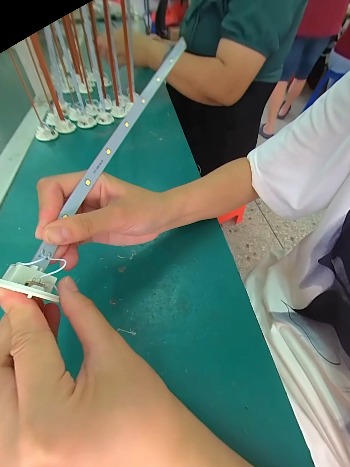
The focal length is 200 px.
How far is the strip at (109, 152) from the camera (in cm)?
17.8
